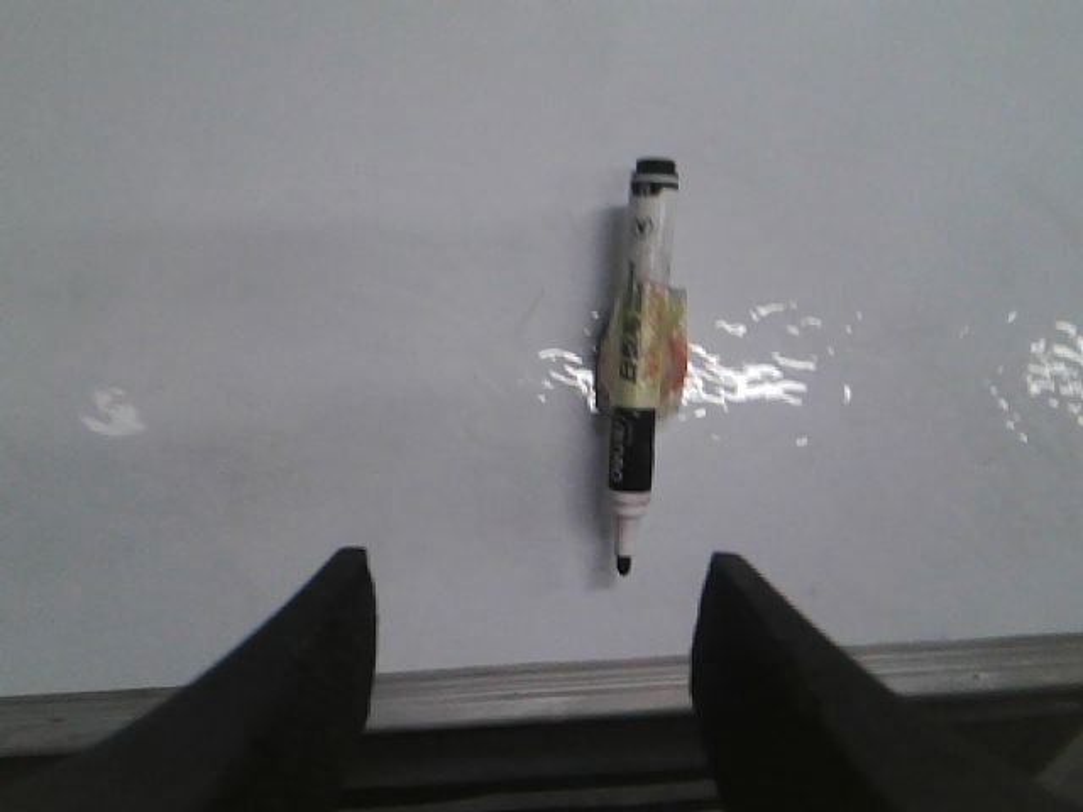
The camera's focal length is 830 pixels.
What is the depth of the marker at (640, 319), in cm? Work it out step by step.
Real size ≈ 13.3 cm
Endpoints: (619, 570), (655, 157)
Size in pixels = sqrt((655 - 619)^2 + (570 - 157)^2) = 415 px
Depth = focal length * real size / size in pixels = 830 * 13.3 / 415 = 26.6 cm
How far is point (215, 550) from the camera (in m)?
0.282
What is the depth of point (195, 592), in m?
0.282
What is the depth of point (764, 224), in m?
0.288
